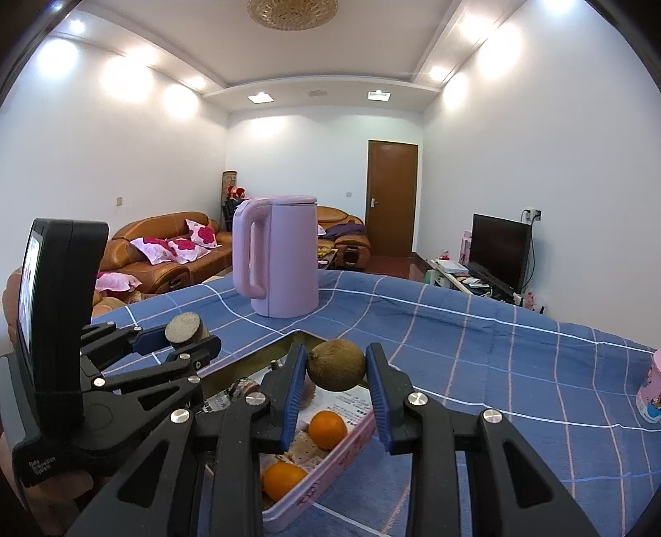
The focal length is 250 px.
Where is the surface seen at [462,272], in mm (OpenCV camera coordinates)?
(1067, -96, 1908)

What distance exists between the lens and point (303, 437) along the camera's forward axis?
0.207 metres

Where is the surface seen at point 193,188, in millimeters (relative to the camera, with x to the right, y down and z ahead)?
(-2102, -1431, 3196)

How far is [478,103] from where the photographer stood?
171.9cm

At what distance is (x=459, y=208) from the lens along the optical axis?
249.1cm

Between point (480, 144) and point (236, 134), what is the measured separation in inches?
157.75

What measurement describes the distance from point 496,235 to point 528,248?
1.155ft

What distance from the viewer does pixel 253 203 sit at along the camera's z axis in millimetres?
361

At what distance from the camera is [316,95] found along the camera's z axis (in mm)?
3240

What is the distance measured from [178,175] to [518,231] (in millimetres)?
3823

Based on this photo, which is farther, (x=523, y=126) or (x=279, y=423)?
(x=523, y=126)

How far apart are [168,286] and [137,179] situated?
1.565 metres

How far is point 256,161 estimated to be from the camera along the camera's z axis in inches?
156.44

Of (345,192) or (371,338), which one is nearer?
(371,338)

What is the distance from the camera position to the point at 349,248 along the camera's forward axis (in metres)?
3.301

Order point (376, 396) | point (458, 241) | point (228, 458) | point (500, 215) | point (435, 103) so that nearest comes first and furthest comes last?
1. point (228, 458)
2. point (376, 396)
3. point (500, 215)
4. point (458, 241)
5. point (435, 103)

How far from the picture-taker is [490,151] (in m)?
1.708
